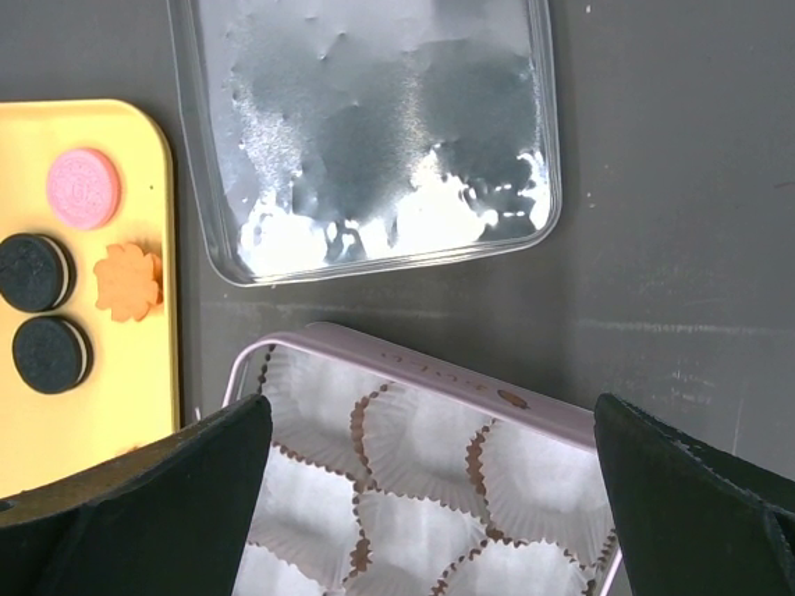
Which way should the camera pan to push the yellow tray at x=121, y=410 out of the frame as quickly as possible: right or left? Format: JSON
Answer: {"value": "right"}
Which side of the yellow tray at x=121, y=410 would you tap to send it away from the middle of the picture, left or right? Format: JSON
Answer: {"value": "right"}
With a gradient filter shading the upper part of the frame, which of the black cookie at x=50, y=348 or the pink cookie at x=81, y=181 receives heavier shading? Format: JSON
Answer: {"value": "the pink cookie"}
